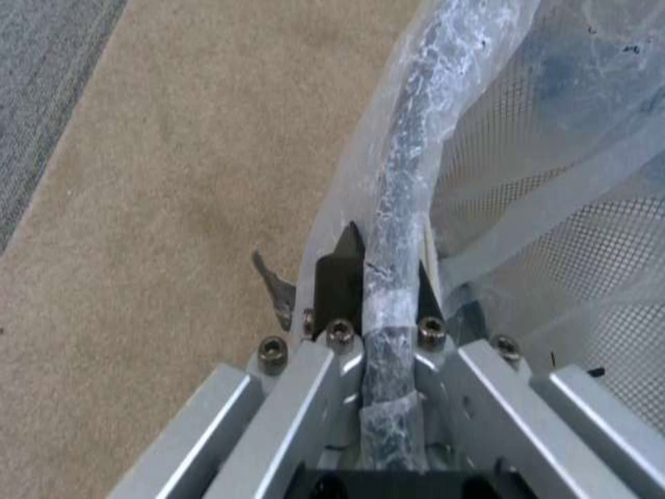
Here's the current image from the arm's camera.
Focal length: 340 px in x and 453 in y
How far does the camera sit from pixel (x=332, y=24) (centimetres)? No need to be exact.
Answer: 51 cm
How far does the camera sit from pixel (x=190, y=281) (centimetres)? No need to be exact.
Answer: 39 cm
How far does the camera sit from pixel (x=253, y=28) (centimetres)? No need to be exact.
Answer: 50 cm
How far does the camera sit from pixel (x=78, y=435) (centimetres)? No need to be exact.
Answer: 34 cm
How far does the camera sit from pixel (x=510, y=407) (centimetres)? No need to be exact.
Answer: 7 cm
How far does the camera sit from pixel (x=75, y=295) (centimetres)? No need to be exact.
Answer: 38 cm
